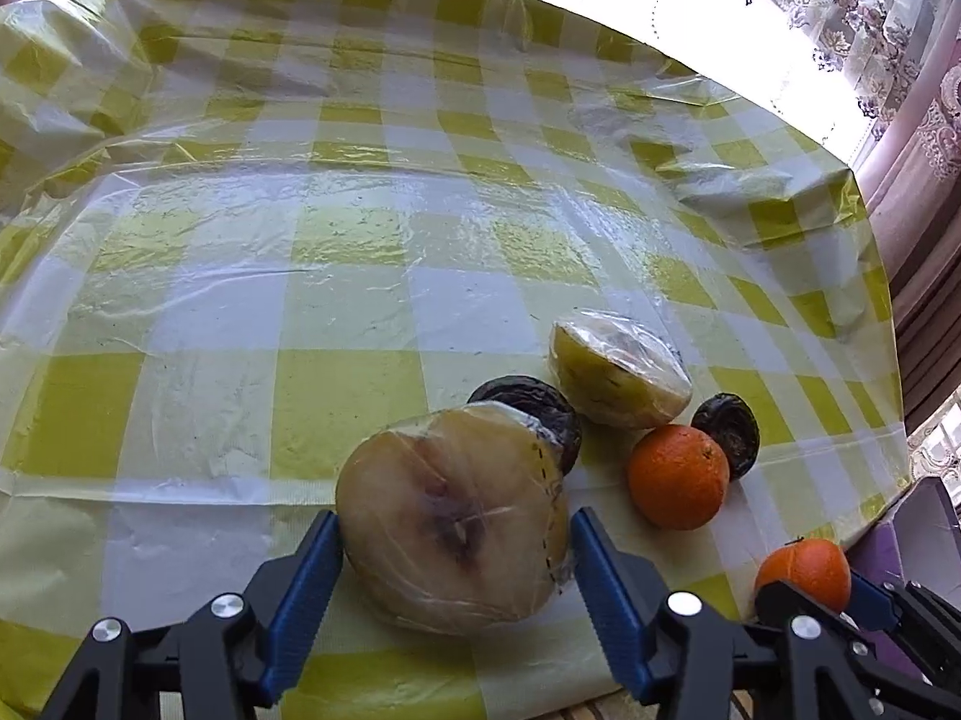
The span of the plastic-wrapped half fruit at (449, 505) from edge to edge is 5.9 centimetres.
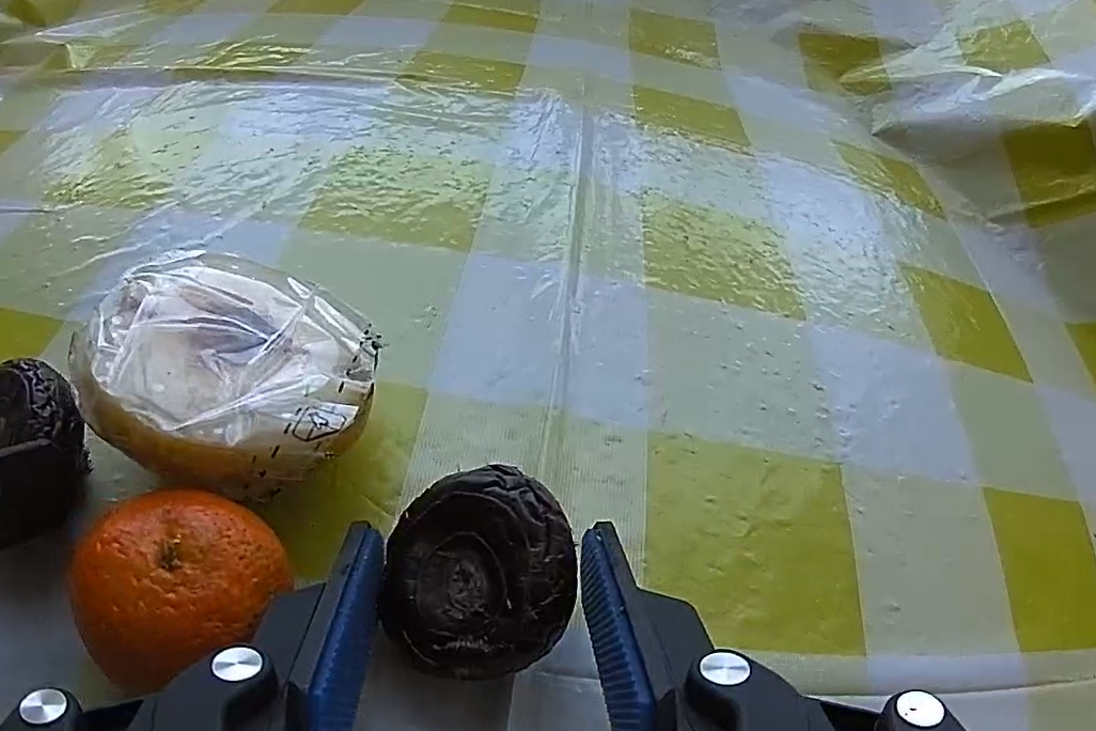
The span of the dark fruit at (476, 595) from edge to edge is 3.3 centimetres.
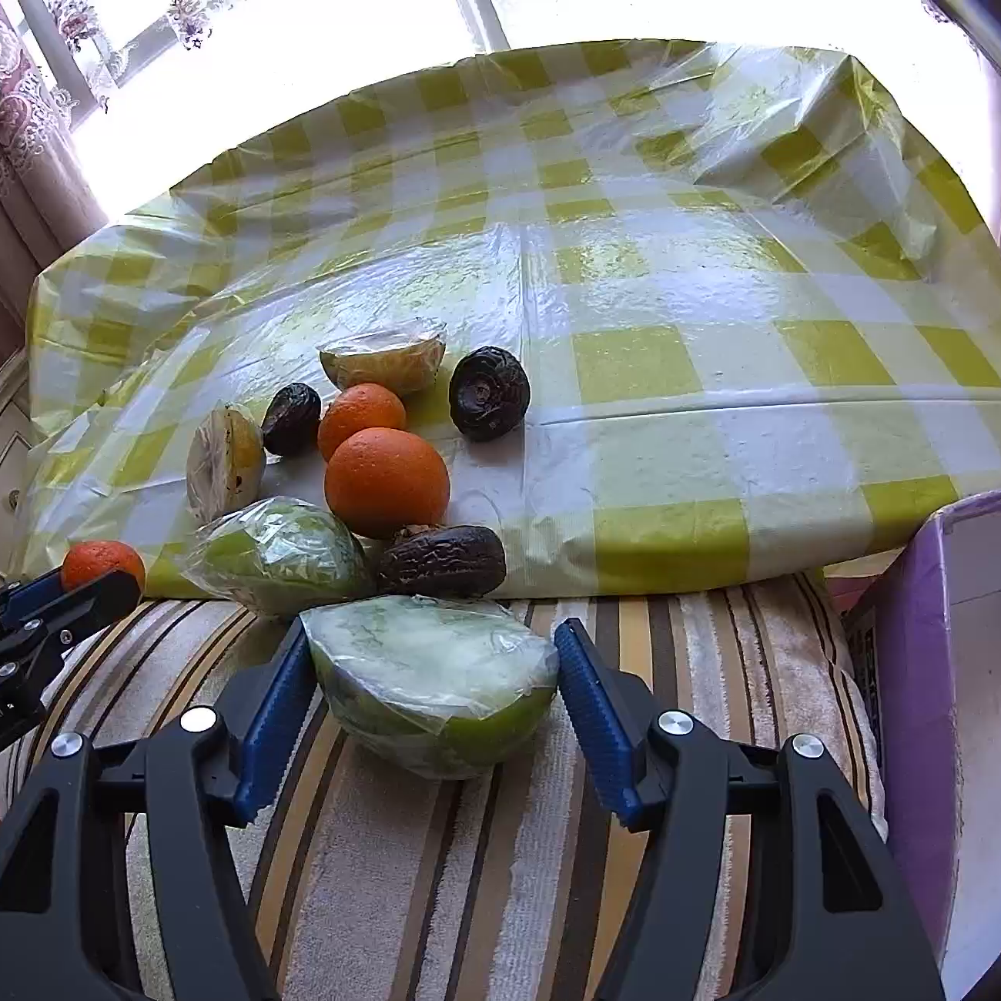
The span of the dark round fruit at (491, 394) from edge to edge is 3.5 centimetres.
